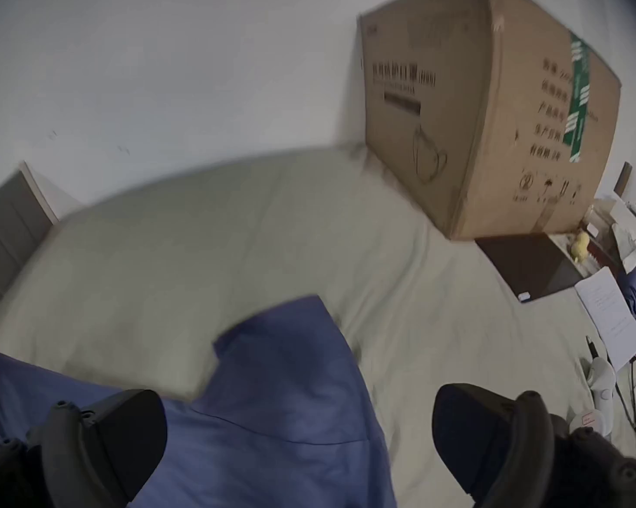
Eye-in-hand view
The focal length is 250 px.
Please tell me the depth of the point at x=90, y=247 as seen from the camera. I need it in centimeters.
47.9 centimeters
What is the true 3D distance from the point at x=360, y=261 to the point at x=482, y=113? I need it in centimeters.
31.4 centimeters
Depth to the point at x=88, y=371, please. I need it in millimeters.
237 millimeters
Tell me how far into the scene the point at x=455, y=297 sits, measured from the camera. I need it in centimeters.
32.4 centimeters
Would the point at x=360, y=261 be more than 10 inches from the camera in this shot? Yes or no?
Yes
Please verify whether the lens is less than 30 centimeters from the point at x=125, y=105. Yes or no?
No
